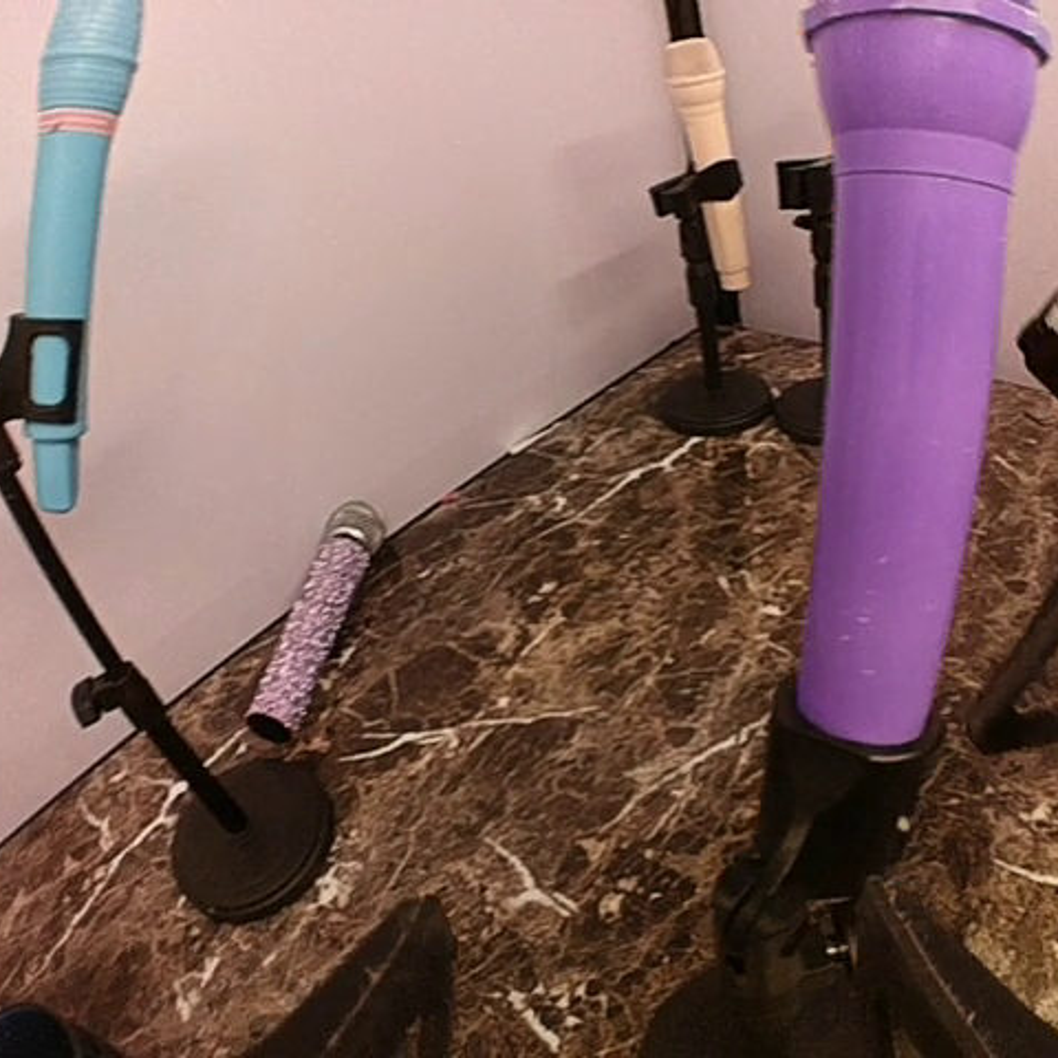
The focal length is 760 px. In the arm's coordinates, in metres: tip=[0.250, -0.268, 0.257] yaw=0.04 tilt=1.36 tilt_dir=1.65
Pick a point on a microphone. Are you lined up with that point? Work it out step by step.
Microphone: pixel (93, 42)
Going straight down, the gripper lands: below the image
Offset right in the image ≈ -0.195 m
Offset up in the image ≈ 0.234 m
Image right, in the arm's axes = (cos(yaw), sin(yaw)) = (cos(0.04), sin(0.04)) = (0.999, 0.040)
Image up, in the arm's axes = (-sin(yaw), cos(yaw)) = (-0.040, 0.999)
Move = offset right · image right + offset up · image up = -0.195 · (0.999, 0.040) + 0.234 · (-0.040, 0.999) = (-0.204, 0.226) m
Target = tip + move = (0.250, -0.268) + (-0.204, 0.226) = (0.046, -0.042) m
Length of the move = √((-0.204)² + 0.226²) = 0.304 m
Lined up (within 0.02 m)? 0.304 ≥ 0.02, so no
